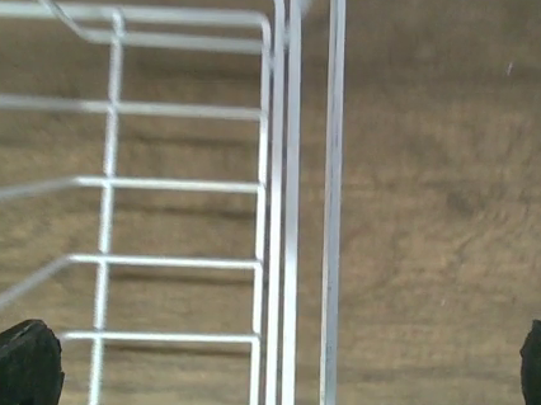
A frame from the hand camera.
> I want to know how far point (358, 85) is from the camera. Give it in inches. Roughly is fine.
9
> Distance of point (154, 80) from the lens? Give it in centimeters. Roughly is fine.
23
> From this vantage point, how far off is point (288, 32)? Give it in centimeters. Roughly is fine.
23
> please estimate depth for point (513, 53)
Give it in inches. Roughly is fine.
9
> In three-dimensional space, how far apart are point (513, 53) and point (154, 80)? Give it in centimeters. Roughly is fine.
17
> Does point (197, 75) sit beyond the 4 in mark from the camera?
Yes.
